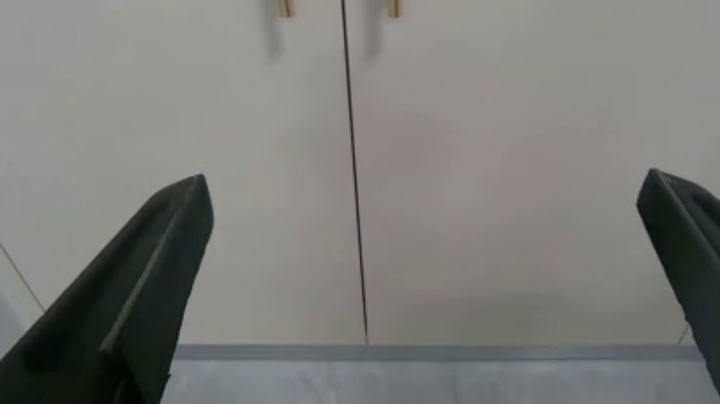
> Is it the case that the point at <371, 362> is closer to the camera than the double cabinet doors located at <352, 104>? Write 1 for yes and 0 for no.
0
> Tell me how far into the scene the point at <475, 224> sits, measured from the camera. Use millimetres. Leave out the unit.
590
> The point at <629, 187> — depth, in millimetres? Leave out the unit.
549
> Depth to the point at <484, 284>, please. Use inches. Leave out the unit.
25.6
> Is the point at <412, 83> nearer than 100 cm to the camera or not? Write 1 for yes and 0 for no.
1
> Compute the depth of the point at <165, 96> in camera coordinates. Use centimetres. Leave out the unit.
51.1
